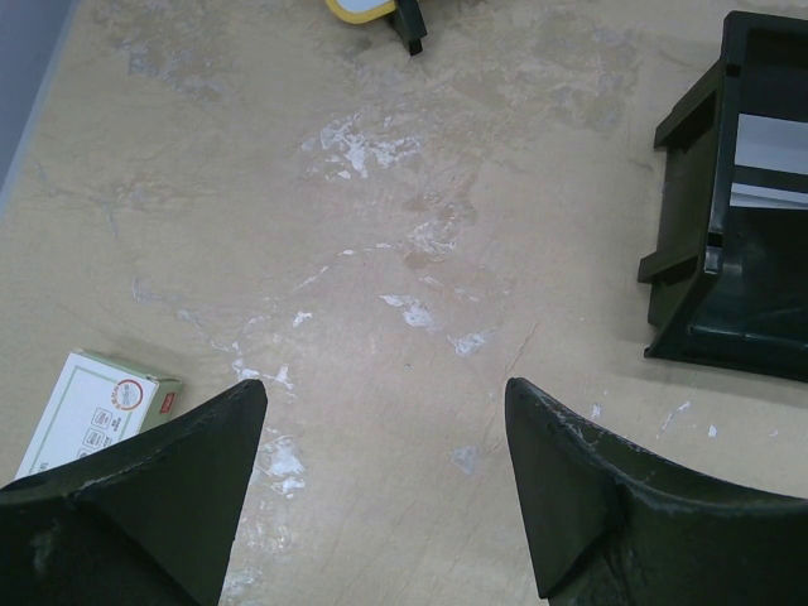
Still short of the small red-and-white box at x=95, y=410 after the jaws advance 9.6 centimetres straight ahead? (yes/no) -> no
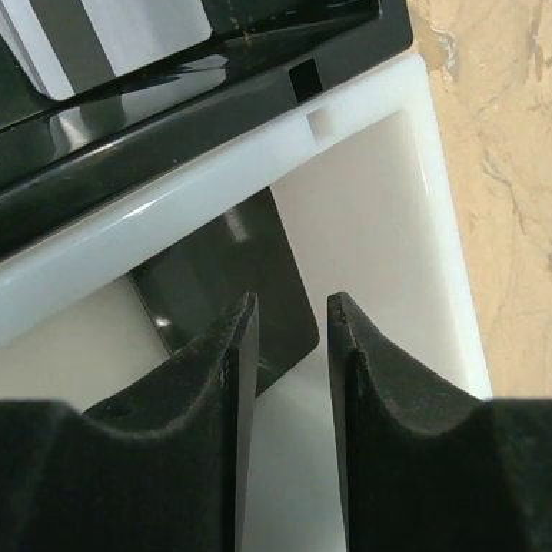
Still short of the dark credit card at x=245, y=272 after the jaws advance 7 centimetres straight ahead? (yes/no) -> no
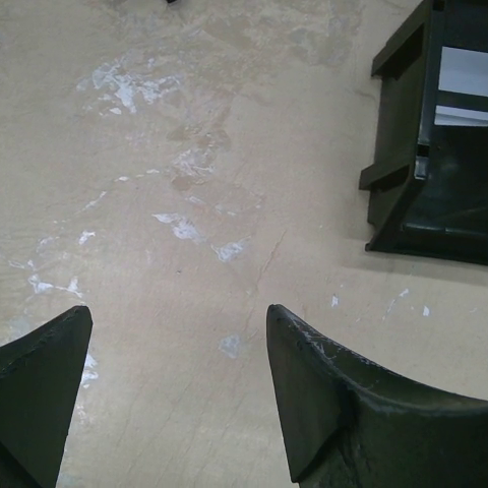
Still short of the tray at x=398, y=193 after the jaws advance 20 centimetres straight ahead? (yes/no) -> no
